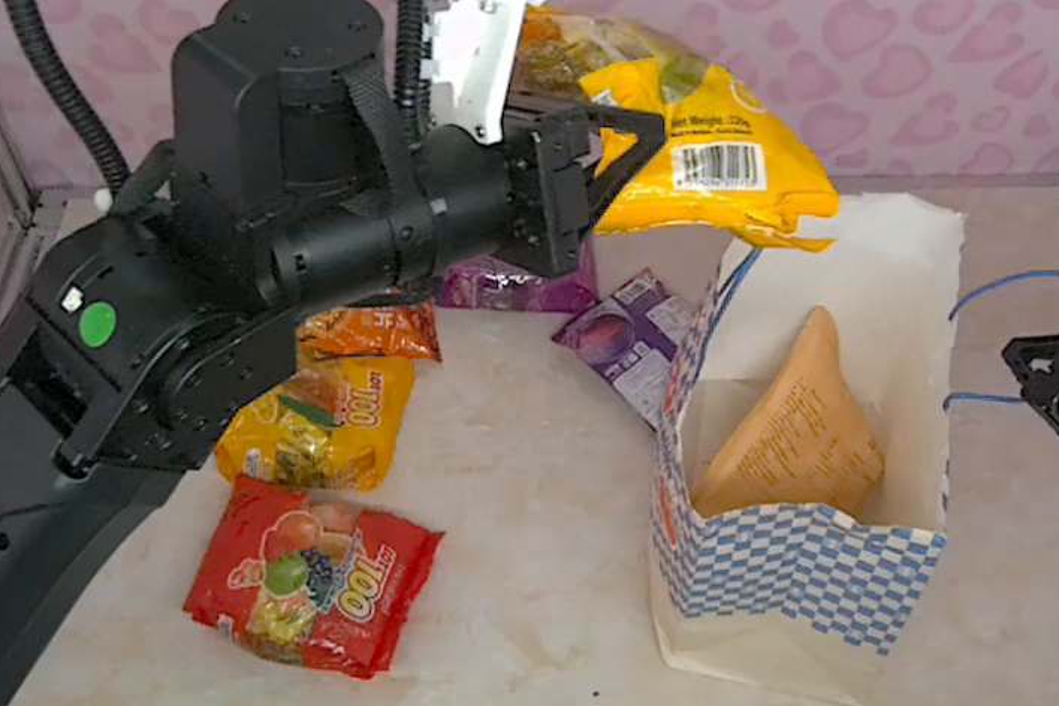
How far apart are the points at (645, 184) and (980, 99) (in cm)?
82.1
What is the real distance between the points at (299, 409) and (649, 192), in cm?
53.8
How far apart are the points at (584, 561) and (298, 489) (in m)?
0.253
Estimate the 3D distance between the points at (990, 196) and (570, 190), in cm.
94.6
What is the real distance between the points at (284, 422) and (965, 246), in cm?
56.3
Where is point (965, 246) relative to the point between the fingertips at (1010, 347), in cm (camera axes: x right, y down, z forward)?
0.4, -7.0, 7.9
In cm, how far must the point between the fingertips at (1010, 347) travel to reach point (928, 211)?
15.0
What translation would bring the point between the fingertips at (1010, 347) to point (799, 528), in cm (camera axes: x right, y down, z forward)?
-14.5, 11.3, -2.4
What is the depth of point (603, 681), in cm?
89.0
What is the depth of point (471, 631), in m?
0.914
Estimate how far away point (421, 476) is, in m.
1.008
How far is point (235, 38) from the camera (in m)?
0.376
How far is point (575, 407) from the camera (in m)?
1.054
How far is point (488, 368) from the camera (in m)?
1.073
